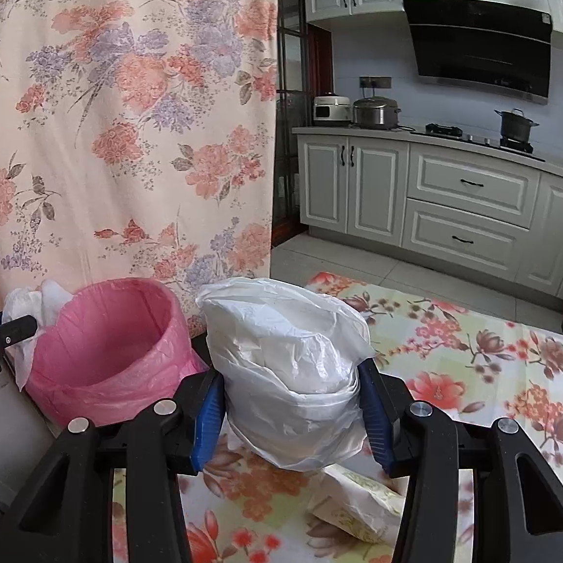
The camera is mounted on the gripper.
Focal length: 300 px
From this photo, how wide is the white plastic bag wad seen at (289, 348)?
[1] 2 inches
[2] 1 inch
[3] 5 inches
[4] 3 inches
1
